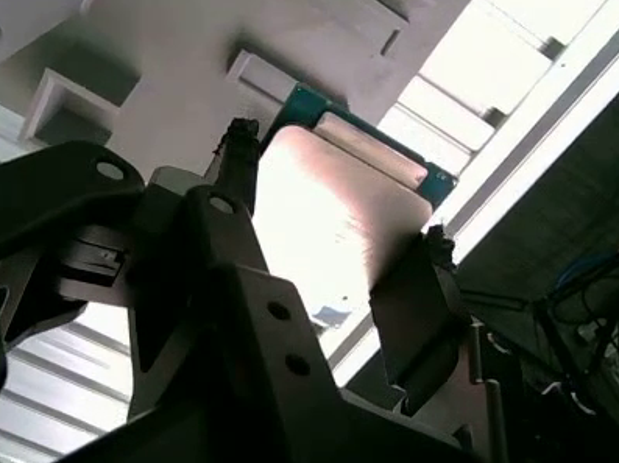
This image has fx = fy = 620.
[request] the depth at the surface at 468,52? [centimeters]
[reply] I'd say 29.5 cm.
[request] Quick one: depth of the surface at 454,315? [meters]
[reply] That's 0.126 m.
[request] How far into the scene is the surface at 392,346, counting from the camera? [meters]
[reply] About 0.140 m.
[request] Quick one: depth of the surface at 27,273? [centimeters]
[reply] It's about 9.2 cm away.
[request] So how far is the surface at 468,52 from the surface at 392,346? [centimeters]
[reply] It's about 19.8 cm.
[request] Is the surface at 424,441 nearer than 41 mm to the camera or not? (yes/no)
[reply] no
